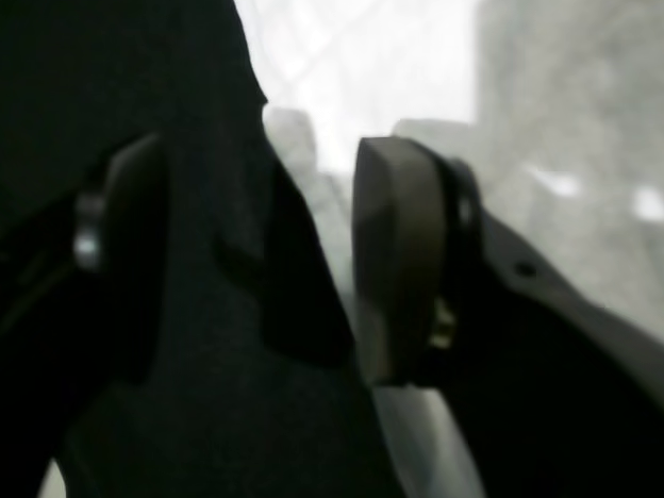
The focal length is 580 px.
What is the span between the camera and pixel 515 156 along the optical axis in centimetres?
12.5

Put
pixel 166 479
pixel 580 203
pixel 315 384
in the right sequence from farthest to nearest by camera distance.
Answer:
pixel 166 479 → pixel 315 384 → pixel 580 203

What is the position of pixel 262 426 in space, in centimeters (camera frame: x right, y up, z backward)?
(-2.4, -6.0, -19.7)

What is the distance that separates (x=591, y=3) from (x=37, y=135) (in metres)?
0.25

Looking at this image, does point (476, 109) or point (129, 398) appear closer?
point (476, 109)

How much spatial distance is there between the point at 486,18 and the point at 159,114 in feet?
0.40

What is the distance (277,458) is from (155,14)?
0.16 meters

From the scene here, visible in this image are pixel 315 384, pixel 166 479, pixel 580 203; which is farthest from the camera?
pixel 166 479

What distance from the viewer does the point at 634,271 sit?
11.5 cm

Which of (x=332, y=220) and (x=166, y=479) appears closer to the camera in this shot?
(x=332, y=220)

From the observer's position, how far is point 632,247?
4.51 inches

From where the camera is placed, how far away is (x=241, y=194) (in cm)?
18.2

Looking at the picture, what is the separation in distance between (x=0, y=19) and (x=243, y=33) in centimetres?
18.2

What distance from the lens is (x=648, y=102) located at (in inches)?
4.22

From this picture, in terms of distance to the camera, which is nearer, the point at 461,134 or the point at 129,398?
the point at 461,134

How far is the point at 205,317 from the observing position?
0.21m

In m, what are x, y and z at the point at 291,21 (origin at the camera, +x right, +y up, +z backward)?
(-0.011, 0.062, -0.154)

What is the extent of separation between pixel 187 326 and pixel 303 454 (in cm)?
6.4

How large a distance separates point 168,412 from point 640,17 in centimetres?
20.7

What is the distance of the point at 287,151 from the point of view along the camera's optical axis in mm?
165

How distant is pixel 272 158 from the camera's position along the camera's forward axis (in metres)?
0.17

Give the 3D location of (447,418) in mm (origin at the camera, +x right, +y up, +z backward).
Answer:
(28, -42, -149)

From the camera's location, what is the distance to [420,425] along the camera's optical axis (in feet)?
0.51
